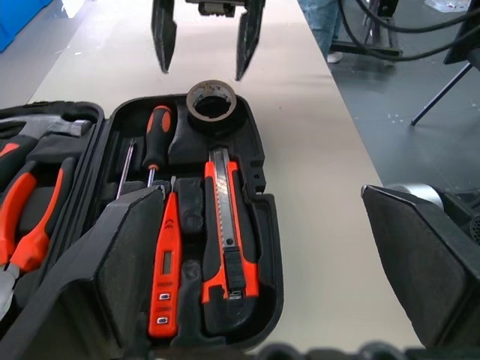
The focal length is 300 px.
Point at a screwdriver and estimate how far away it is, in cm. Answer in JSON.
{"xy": [160, 127], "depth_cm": 28.4}
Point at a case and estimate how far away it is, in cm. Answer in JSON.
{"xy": [79, 307], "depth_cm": 5.9}
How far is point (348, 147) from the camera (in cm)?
30.0
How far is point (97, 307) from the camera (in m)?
0.061
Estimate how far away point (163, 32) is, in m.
0.255
